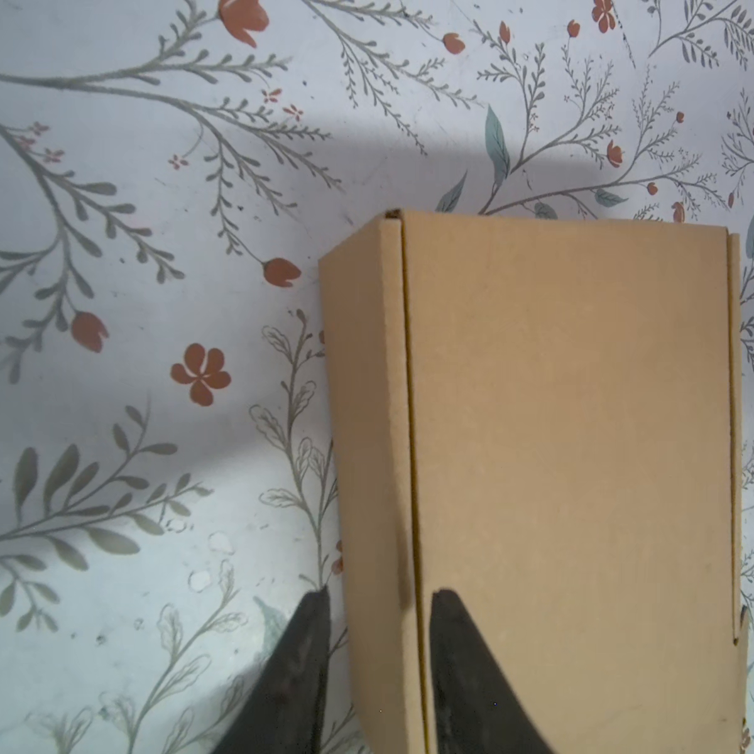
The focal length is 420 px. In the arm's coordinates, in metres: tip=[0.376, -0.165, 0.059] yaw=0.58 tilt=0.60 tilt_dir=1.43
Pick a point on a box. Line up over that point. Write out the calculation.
Box: pixel (535, 362)
Where the gripper would land: (322, 528)
Error right in the picture ≈ 0.047 m
Error up in the picture ≈ 0.052 m
Picture right, in the arm's axes = (cos(yaw), sin(yaw)) = (cos(0.58), sin(0.58)) = (0.836, 0.548)
Picture up, in the arm's axes = (-sin(yaw), cos(yaw)) = (-0.548, 0.836)
Move = error right × picture right + error up × picture up = 0.047 × (0.836, 0.548) + 0.052 × (-0.548, 0.836) = (0.011, 0.069) m
Target = tip + move = (0.376, -0.165) + (0.011, 0.069) = (0.387, -0.096) m
Length of the move = √(0.011² + 0.069²) = 0.070 m
Lined up to begin with (within 0.02 m)? 0.070 ≥ 0.02, so no
